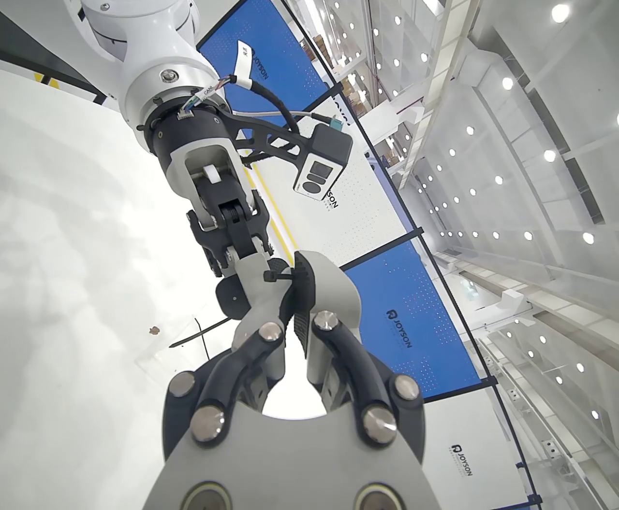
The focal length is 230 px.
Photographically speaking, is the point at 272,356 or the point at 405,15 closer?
the point at 272,356

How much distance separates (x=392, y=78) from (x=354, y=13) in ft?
5.241

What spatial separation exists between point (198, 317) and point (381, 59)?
7001 mm

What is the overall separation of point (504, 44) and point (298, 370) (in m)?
5.635

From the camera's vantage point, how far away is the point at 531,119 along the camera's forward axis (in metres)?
3.582

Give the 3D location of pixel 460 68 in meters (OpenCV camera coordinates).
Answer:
(3.079, -3.394, 4.170)

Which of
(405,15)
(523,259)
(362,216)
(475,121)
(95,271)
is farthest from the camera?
(523,259)

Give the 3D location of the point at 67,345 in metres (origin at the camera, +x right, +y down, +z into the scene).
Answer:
(-0.237, 0.101, 0.229)

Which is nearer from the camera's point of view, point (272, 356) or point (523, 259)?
point (272, 356)

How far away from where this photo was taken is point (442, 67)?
400.9cm

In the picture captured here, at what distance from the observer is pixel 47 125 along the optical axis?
299 mm

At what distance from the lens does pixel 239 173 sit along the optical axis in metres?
0.153

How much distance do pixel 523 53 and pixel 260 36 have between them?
424.1 cm

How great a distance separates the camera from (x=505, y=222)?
508.7cm

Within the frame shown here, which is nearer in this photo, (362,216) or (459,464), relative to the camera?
(362,216)

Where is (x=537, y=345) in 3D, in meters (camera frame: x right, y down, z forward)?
(5.240, 2.170, 4.723)

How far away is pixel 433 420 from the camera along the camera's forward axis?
2.163m

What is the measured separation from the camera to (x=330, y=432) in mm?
56

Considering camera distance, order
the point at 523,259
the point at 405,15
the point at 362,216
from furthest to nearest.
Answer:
the point at 523,259 > the point at 405,15 > the point at 362,216

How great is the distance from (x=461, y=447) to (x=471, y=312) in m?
3.921

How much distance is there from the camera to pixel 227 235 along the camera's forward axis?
14.7cm

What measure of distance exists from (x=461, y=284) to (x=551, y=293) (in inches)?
72.89

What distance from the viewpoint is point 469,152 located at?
5.060 metres
